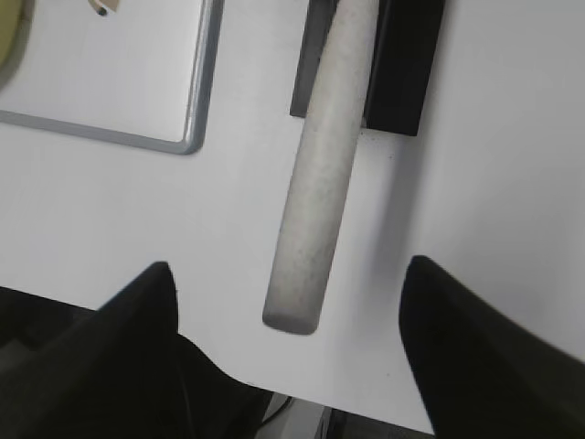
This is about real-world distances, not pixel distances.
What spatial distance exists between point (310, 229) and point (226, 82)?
180 mm

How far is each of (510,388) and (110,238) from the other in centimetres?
29.1

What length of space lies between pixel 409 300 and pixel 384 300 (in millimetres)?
180

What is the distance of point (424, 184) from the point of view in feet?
0.898

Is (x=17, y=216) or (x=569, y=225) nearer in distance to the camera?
(x=569, y=225)

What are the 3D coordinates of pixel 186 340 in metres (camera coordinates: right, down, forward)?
(-0.074, 0.095, 0.310)

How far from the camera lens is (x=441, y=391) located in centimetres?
9.6

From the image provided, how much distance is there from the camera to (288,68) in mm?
279

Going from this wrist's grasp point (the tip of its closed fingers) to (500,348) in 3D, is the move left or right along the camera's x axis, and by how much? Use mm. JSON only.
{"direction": "right", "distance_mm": 36}

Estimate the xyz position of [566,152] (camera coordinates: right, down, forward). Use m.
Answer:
(0.156, -0.029, 0.259)

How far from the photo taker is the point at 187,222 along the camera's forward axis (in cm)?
30.1

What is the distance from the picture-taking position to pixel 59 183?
0.312 metres

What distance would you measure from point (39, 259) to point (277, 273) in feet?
0.836

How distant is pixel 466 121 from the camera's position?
266 millimetres

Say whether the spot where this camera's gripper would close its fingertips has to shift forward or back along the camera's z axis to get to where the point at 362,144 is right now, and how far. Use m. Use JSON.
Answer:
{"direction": "forward", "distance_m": 0.156}

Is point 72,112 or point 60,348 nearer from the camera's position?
point 60,348

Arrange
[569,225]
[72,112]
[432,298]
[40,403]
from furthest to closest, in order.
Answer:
[72,112] → [569,225] → [432,298] → [40,403]

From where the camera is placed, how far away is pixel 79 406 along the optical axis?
0.224 feet

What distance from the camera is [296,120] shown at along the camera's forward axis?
0.282 m

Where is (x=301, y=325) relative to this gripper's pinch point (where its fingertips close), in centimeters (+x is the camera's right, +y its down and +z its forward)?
(0.3, 1.3, 2.0)

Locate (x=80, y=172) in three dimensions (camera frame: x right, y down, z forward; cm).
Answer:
(-14.6, -2.1, 30.9)

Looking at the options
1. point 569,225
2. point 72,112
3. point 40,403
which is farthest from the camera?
point 72,112

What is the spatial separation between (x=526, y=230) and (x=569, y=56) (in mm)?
101

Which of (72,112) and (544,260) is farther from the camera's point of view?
(72,112)

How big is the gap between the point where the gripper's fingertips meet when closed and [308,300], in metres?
0.018

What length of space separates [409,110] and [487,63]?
5.0cm

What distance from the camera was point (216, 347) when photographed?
0.310 metres
